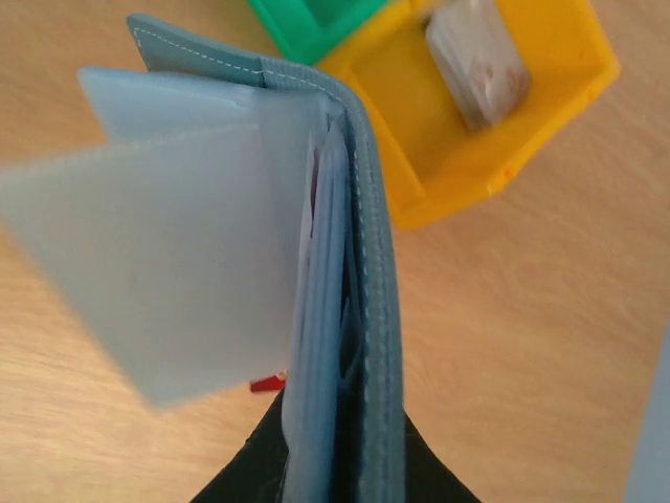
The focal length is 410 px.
Camera distance of pixel 154,477?
1: 52 cm 2: 26 cm 3: 13 cm 4: 6 cm
2
Depth estimate for pixel 417,182, please.
1: 42 cm 2: 26 cm
2
depth of pixel 632,279
1: 40 cm 2: 25 cm
1
Find the real distance, not the image one, between pixel 283,126 and pixel 132,397.
1: 67 cm 2: 23 cm 3: 14 cm 4: 39 cm
2
Which of pixel 617,213 or pixel 283,126 is the shorter distance from the camera?
1: pixel 617,213 2: pixel 283,126
2
Say whether pixel 93,137 is located less than 10 cm from the camera that shot this.
1: Yes 2: No
2
